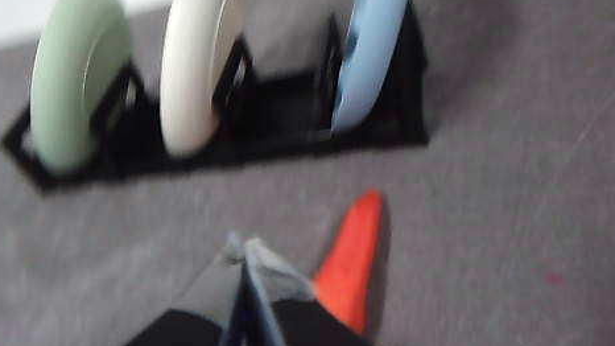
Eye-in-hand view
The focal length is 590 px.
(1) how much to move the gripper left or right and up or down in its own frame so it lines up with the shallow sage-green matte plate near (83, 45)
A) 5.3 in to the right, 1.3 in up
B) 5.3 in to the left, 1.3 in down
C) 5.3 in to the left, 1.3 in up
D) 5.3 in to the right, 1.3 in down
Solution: B)
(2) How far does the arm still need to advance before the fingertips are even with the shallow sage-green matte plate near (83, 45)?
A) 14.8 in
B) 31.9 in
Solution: A)
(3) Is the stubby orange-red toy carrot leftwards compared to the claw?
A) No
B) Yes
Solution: A)
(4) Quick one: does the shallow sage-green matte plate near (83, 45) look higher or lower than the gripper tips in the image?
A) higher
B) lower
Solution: A)
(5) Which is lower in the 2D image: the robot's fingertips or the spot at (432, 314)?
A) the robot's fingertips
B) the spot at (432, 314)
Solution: B)
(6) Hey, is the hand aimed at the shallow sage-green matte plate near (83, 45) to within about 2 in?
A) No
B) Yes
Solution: A)
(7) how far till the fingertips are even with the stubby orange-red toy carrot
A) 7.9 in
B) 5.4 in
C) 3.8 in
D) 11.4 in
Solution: A)
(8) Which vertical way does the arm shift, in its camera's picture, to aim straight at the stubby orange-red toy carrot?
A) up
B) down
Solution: B)
